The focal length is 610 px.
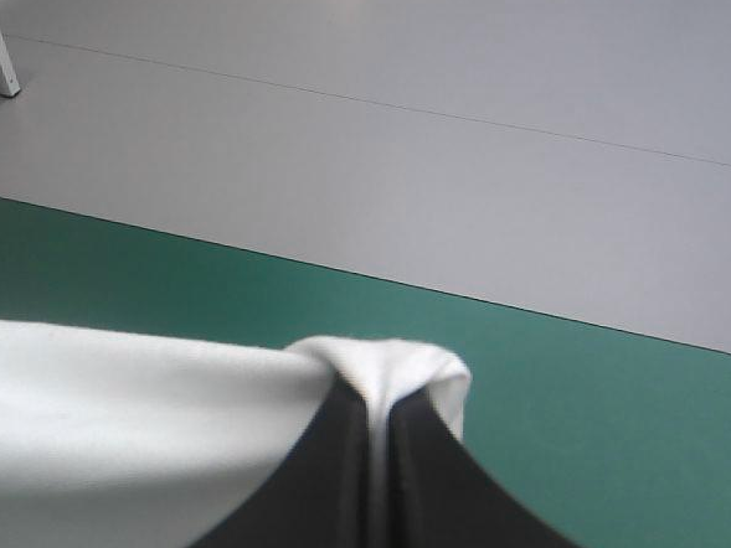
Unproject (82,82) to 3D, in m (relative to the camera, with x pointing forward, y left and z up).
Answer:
(0.884, 0.409, 0.278)

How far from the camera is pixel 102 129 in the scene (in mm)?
816

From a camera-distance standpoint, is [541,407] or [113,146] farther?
[113,146]

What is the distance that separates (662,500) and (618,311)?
0.213 m

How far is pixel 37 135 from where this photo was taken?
79.7cm

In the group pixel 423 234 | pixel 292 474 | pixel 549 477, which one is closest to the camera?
pixel 292 474

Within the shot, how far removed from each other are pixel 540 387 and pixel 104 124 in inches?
25.44

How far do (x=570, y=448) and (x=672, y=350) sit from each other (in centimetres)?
18.5

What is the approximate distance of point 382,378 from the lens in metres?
0.114

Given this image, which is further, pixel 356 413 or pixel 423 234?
pixel 423 234

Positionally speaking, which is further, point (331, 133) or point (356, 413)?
point (331, 133)

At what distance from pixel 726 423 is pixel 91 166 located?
2.505 ft

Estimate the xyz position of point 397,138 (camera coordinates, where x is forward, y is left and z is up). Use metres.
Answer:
(0.859, -0.046, 0.192)

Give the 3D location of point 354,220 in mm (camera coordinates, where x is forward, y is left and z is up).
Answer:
(746, 14, 66)

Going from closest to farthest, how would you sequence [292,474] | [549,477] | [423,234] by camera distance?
[292,474] < [549,477] < [423,234]

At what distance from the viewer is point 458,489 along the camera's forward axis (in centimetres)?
7.9

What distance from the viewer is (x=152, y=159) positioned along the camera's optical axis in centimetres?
78.7

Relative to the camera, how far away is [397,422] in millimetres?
97

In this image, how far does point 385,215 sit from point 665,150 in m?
0.448

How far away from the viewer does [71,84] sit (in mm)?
878

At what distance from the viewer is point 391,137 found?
0.860m

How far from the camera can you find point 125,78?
0.898 meters

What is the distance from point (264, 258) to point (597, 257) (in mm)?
397
